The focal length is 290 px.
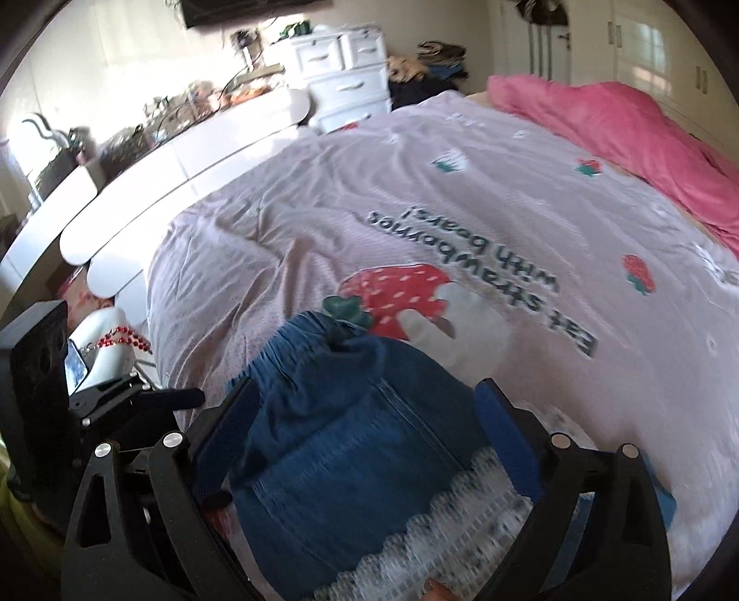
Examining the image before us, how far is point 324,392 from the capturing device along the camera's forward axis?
0.149 meters

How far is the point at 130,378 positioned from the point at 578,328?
37.4 centimetres

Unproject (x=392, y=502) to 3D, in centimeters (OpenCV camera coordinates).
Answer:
(1.4, 11.0, 12.9)

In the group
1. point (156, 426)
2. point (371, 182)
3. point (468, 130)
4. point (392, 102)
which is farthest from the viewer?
point (392, 102)

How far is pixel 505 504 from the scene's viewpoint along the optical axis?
115mm

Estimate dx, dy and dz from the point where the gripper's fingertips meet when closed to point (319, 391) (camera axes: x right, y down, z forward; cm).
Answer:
(-2.7, 1.1, 2.0)

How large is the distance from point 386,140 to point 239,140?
0.795 metres

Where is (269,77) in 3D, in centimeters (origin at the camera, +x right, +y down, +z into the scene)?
(-42.4, -97.6, 87.5)

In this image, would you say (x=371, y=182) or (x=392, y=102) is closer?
(x=371, y=182)

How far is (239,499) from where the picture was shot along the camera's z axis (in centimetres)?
12.6

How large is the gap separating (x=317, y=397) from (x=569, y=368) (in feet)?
0.618

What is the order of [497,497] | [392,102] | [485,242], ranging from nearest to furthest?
[497,497]
[485,242]
[392,102]

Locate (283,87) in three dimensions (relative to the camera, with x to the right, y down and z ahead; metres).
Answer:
(-0.363, -0.943, 0.924)

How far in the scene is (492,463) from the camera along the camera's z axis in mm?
135

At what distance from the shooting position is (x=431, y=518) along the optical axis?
4.78 inches

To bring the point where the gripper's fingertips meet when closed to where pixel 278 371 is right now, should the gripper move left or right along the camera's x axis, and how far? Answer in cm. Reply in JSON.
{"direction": "left", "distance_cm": 5.3}

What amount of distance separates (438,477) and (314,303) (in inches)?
6.68

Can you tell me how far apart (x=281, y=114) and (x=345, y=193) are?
37.01 inches

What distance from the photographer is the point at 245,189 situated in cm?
41.9

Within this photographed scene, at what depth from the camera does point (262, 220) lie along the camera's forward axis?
35.0 centimetres

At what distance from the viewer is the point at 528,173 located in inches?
13.52

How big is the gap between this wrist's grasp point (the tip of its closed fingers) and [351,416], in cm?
3.0

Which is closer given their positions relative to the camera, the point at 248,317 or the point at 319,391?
the point at 319,391

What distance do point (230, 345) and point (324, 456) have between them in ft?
0.482

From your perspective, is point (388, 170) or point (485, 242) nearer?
point (485, 242)

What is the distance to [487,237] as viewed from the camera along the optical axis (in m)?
0.269

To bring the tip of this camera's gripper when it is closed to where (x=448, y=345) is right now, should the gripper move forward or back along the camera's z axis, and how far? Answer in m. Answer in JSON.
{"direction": "forward", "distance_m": 0.080}
